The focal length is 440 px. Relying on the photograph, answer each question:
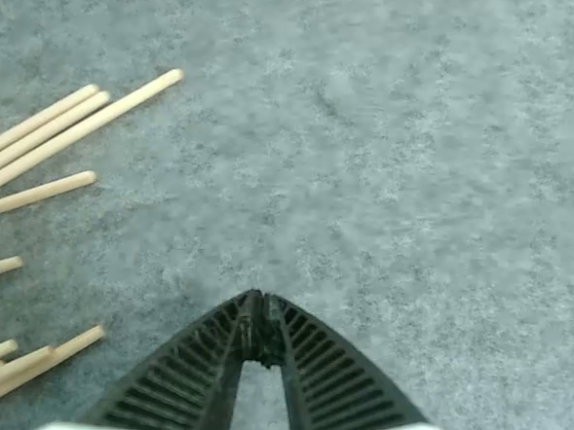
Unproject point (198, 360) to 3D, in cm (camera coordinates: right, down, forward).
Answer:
(-1.9, 3.2, 9.6)

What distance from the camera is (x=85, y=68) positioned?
0.707 feet

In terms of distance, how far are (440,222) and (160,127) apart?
127 mm

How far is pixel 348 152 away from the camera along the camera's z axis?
0.186m

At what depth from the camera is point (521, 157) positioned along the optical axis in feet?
0.593

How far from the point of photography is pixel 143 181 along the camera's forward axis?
0.187 metres

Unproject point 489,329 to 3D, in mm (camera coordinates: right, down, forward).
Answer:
(72, 41, 155)

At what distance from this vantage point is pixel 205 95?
0.670 feet

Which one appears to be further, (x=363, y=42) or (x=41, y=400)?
(x=363, y=42)

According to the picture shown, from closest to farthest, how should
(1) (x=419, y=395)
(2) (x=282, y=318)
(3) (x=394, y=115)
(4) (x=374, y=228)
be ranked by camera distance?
(2) (x=282, y=318) < (1) (x=419, y=395) < (4) (x=374, y=228) < (3) (x=394, y=115)

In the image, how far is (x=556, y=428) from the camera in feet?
0.463

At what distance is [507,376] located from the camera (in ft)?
0.488

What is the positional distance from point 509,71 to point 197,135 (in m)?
0.144

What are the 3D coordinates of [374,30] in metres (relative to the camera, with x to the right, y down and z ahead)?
(0.043, -0.090, 0.215)

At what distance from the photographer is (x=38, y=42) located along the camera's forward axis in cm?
22.4

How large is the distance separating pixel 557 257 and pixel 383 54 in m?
0.116

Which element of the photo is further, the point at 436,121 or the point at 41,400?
the point at 436,121

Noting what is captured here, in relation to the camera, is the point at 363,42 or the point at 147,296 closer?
the point at 147,296

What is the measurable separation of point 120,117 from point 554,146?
0.188 m

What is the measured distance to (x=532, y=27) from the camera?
210mm

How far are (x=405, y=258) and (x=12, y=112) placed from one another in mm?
189

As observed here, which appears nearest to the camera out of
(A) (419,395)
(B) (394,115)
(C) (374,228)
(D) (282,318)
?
(D) (282,318)

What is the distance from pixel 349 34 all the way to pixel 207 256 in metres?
0.129
